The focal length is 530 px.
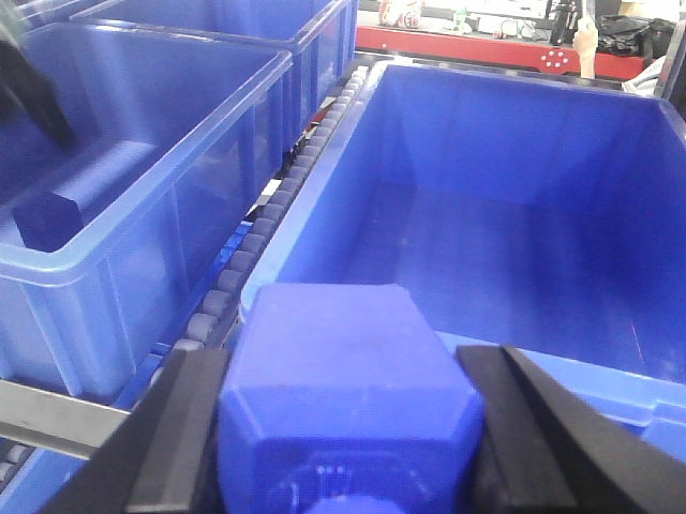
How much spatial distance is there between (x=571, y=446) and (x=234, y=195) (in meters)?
0.558

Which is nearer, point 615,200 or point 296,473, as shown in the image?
point 296,473

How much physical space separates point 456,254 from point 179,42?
46.1cm

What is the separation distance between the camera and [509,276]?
1.981 feet

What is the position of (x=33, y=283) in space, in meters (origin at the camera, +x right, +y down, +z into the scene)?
(-0.199, 0.029, 0.346)

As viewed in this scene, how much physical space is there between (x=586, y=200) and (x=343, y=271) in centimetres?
35.8

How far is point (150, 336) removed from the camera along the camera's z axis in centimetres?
48.4

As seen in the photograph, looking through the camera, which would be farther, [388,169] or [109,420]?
[388,169]

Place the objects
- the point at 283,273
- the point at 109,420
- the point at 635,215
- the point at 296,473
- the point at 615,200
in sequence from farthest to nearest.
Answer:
the point at 615,200 → the point at 635,215 → the point at 109,420 → the point at 283,273 → the point at 296,473

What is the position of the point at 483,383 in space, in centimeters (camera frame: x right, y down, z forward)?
(2.5, 2.6, 9.5)

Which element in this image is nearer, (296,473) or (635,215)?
(296,473)

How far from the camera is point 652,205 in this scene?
22.81 inches

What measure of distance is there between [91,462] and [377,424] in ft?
0.130

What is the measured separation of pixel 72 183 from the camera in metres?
0.720

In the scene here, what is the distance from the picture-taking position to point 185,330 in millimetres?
528

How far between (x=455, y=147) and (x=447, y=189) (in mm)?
62

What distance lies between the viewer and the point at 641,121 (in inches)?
25.27

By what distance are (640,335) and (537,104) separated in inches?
11.70

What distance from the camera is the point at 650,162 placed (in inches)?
24.07

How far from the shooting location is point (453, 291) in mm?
577

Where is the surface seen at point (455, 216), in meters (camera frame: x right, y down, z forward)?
(0.147, -0.029, 0.697)

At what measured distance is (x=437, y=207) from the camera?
2.339 ft

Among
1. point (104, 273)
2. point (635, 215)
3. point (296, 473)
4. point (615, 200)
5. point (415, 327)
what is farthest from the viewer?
point (615, 200)
